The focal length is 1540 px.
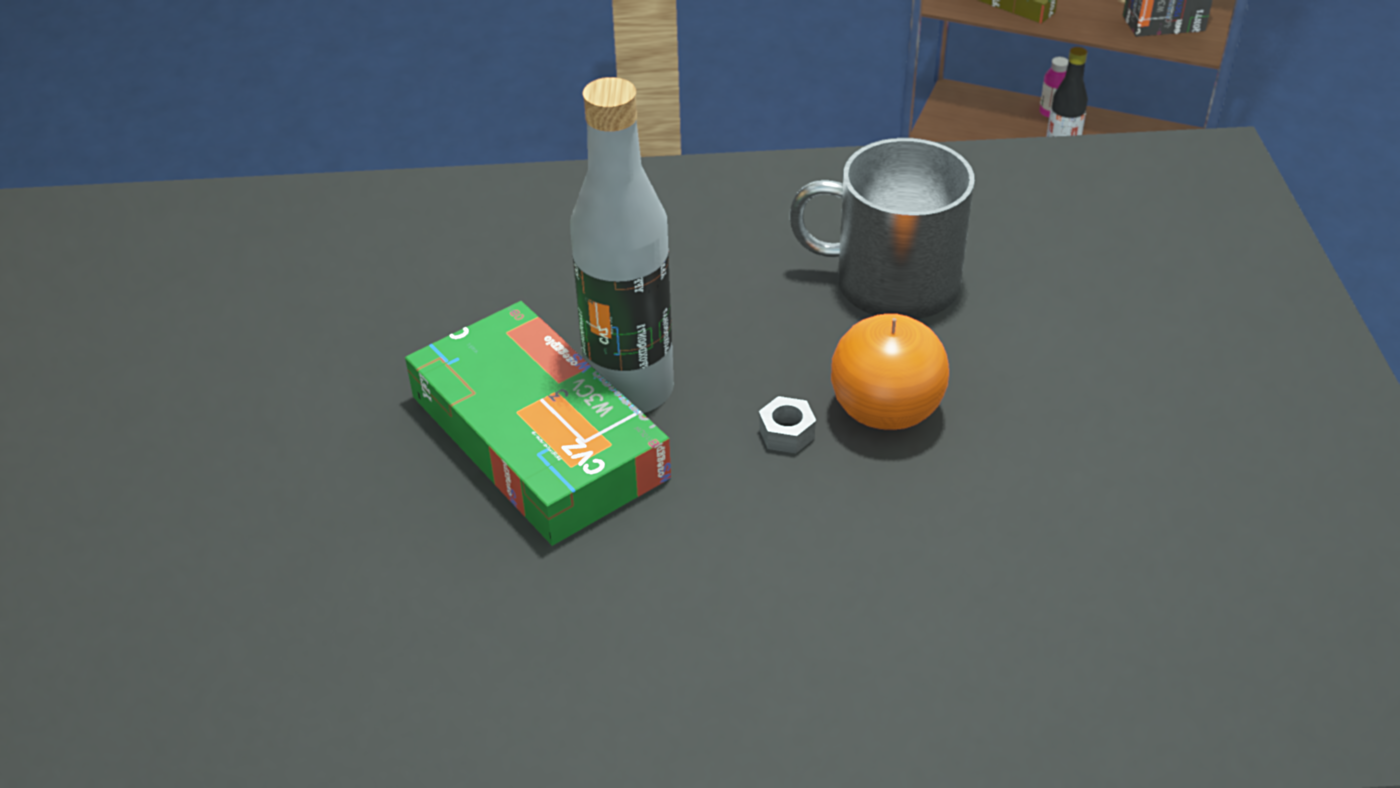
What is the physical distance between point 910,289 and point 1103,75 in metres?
2.12

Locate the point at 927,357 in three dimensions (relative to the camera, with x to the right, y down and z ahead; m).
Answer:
(0.143, -0.023, 0.969)

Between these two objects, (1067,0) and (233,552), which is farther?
(1067,0)

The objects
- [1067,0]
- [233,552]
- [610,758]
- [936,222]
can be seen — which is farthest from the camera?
[1067,0]

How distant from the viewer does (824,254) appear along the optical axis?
1110 millimetres

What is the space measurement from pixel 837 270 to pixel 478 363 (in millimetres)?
283

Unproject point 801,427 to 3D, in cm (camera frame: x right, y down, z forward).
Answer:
(6.5, 2.1, 98.9)

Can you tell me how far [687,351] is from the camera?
106.9 cm

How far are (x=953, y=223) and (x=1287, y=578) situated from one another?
313 mm

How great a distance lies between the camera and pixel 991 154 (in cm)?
123.1

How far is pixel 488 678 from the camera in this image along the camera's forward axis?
873 millimetres

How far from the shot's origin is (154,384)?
1055 mm

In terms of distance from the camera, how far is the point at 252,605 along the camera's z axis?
0.91m

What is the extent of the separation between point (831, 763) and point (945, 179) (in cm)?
45.1

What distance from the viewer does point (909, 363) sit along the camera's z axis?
96.3 cm

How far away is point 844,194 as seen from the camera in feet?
3.48

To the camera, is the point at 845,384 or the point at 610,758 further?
the point at 845,384
